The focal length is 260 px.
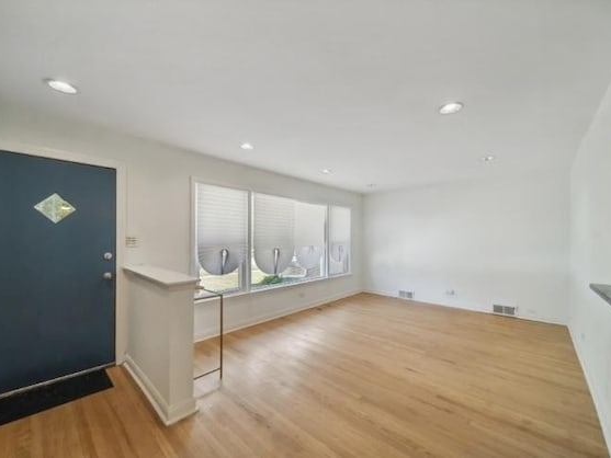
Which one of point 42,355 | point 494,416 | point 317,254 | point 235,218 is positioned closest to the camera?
point 494,416

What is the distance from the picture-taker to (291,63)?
1647 millimetres

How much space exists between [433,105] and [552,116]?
1190 mm

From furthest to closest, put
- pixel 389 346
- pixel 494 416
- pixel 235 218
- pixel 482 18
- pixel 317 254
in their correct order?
pixel 317 254 → pixel 235 218 → pixel 389 346 → pixel 494 416 → pixel 482 18

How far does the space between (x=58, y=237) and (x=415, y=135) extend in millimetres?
3708

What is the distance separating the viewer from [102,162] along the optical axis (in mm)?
2717

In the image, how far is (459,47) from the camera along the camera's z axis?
4.84 ft

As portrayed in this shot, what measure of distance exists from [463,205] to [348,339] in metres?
3.55

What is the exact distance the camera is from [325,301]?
217 inches

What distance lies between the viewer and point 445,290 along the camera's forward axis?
5239 millimetres

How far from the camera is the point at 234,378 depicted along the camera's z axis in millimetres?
2549

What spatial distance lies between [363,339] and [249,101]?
3.19 m

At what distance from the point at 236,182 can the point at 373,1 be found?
308 centimetres

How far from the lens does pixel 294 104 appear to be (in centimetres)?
217

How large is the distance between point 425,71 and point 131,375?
144 inches

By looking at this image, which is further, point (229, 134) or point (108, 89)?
point (229, 134)

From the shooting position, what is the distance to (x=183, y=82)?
1.90 m

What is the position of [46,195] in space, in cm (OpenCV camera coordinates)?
(-239, -31, 242)

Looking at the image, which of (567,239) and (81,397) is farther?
(567,239)

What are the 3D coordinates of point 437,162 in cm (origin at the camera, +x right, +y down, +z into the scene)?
(197, -99, 380)

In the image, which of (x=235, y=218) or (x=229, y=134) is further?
(x=235, y=218)

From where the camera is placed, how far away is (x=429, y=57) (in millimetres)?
1566

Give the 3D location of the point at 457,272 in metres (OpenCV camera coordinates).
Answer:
(3.06, 0.87, 5.08)
